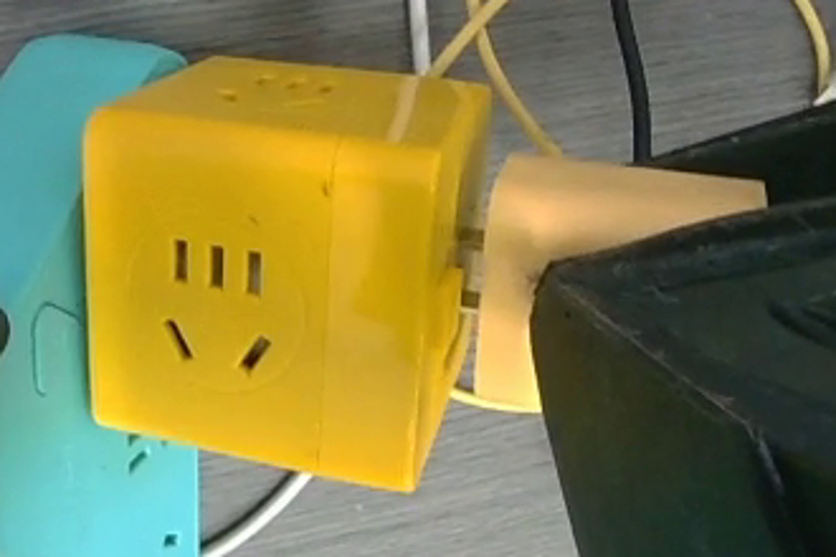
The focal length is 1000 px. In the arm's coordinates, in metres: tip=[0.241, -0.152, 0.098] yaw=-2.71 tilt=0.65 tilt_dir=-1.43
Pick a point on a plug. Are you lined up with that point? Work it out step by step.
Plug: at (282, 211)
Where the gripper would land, going straight down: (253, 285)
Offset right in the image ≈ 0.005 m
Offset up in the image ≈ 0.012 m
Image right, in the arm's axes = (cos(yaw), sin(yaw)) = (cos(-2.71), sin(-2.71)) = (-0.908, -0.418)
Image up, in the arm's axes = (-sin(yaw), cos(yaw)) = (0.418, -0.908)
Move = offset right * image right + offset up * image up = 0.005 * (-0.908, -0.418) + 0.012 * (0.418, -0.908) = (0.000, -0.013) m
New position = tip + move = (0.241, -0.152) + (0.000, -0.013) = (0.241, -0.165) m
Length of the move = sqrt(0.000^2 + (-0.013)^2) = 0.013 m
Lined up (within 0.02 m)? 0.013 < 0.02, so yes
